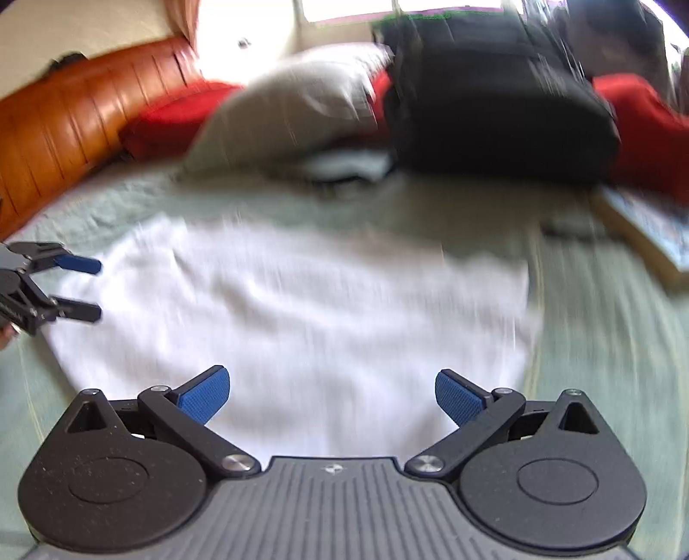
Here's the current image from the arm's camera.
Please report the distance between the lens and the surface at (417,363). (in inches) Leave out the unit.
7.1
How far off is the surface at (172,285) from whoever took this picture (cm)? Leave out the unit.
28.5
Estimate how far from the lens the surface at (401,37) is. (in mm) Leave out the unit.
381
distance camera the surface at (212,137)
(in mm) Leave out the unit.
585
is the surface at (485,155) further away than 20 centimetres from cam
Yes
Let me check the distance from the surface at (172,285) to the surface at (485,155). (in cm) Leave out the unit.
39.8
